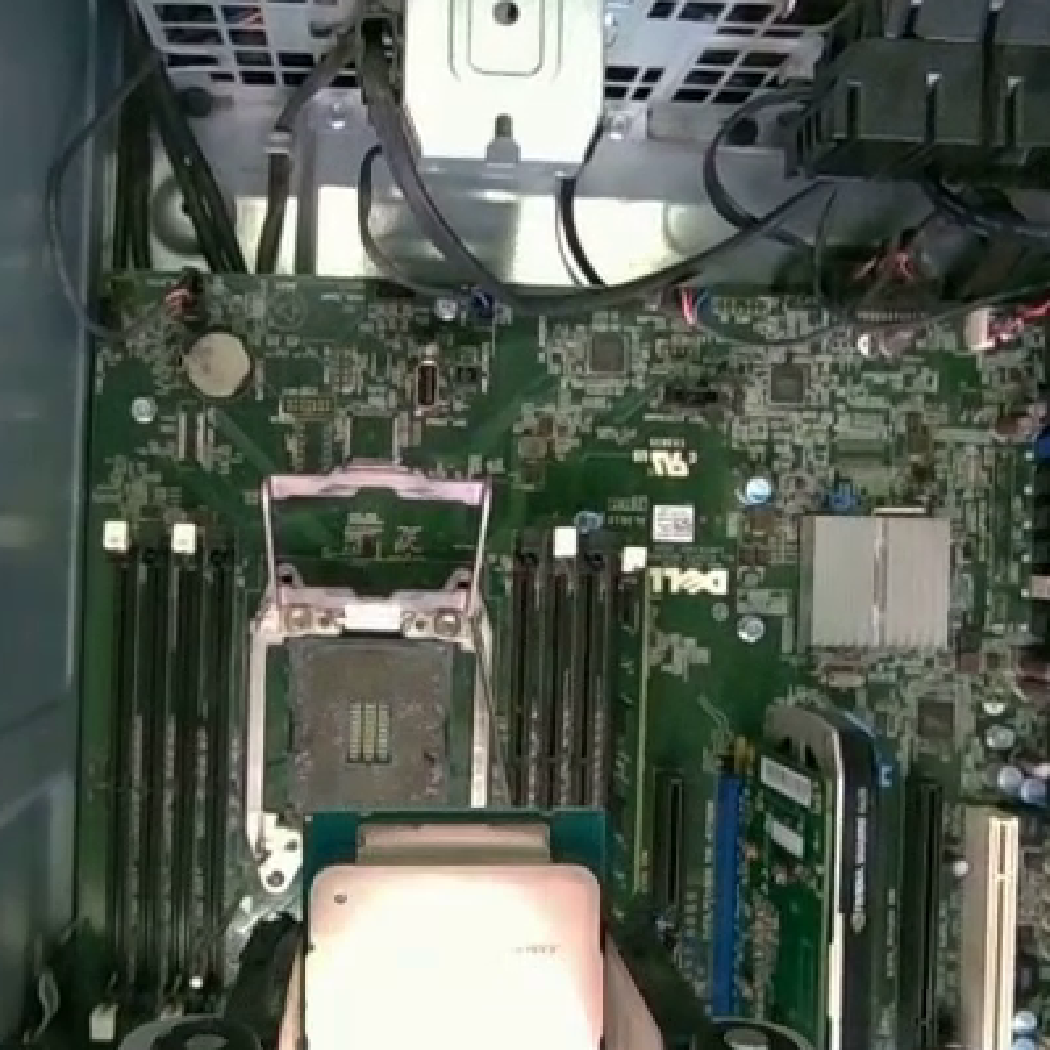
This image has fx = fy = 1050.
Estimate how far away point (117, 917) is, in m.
0.326
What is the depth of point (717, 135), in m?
0.324
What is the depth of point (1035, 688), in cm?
32.9
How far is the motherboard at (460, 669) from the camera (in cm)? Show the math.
Real size ≈ 30.2 cm
Edge pixels: (86, 657), (1025, 688)
Size in the image = √((1025 - 86)² + (688 - 657)²) = 940 px
Distance = focal length · real size / size in the image = 1050 · 30.2 / 940 = 33.7 cm
